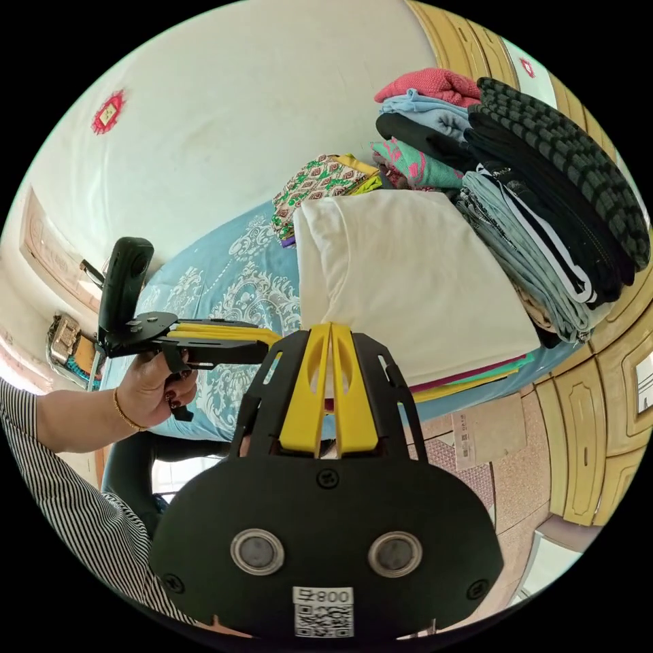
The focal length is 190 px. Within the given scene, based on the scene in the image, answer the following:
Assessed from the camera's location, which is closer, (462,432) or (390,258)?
(390,258)

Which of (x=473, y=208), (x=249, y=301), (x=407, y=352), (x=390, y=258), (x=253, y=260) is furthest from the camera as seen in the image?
(x=253, y=260)

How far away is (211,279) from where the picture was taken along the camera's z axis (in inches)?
29.38

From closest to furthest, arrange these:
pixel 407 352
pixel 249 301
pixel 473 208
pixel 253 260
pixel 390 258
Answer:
pixel 407 352
pixel 390 258
pixel 473 208
pixel 249 301
pixel 253 260

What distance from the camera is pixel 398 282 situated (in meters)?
0.253

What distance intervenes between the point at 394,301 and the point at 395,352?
0.069 meters

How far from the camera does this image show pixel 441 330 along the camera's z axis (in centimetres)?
22.0

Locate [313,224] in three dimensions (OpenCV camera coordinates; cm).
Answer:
(-2.9, -18.9, 30.9)

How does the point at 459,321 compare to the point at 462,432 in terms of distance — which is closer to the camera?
the point at 459,321

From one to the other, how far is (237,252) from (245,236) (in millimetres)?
124

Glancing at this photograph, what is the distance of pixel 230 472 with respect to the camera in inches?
1.68

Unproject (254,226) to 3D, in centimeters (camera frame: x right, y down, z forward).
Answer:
(-38.7, -53.3, 85.1)

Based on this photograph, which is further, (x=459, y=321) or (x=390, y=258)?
(x=390, y=258)

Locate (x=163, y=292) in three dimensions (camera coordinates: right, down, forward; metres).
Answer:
(-1.037, -0.240, 0.908)

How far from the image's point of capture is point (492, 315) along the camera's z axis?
0.691 feet

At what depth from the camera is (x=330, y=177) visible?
580 mm

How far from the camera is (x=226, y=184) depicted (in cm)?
83.0

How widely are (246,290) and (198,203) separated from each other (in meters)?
0.886

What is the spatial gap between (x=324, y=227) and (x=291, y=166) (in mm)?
946

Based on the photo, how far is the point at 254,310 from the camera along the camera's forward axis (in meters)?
0.554

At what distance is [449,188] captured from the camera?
45.3 centimetres

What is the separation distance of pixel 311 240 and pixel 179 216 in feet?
4.197

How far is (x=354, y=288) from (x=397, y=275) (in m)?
0.068
